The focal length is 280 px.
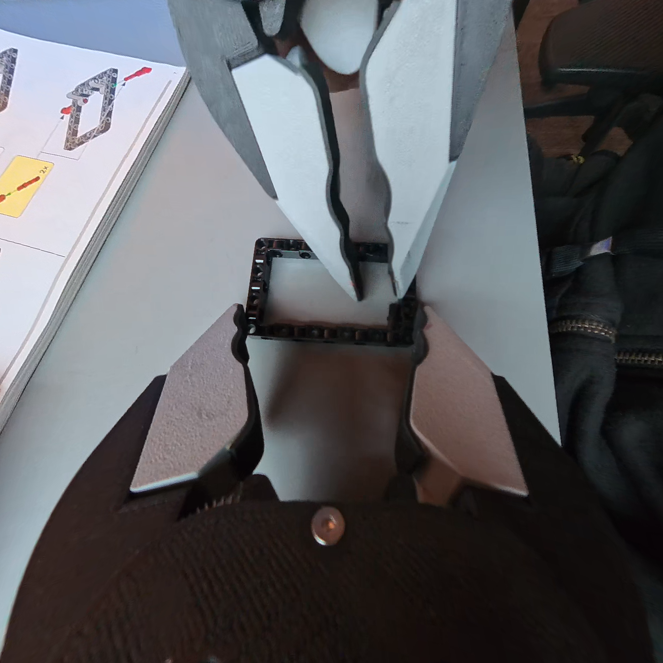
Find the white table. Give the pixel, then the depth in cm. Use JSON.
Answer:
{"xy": [179, 323], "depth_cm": 15.5}

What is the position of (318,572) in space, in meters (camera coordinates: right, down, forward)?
(-0.002, 0.038, 0.044)

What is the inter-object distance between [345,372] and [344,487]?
0.055m

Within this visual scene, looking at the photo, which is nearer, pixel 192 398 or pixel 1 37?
pixel 192 398

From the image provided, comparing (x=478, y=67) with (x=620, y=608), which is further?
(x=478, y=67)

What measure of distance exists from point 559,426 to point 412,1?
7.08 inches

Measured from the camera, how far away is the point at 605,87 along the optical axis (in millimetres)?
244

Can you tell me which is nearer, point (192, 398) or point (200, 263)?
point (192, 398)

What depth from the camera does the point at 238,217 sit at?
0.556 feet

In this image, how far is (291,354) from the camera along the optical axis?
148 mm

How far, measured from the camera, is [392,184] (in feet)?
0.328

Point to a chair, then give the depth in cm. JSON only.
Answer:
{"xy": [592, 54], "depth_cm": 23.4}

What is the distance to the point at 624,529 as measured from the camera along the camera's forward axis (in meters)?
0.124

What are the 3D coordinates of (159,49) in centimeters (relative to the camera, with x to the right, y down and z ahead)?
(-12.6, -20.7, 20.5)

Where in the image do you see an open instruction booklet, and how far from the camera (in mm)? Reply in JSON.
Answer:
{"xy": [71, 161], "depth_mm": 179}

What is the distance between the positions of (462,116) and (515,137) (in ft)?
0.425

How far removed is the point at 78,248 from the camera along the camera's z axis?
16.2cm

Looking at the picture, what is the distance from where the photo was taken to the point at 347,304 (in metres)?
0.154

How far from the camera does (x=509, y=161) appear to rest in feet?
0.558
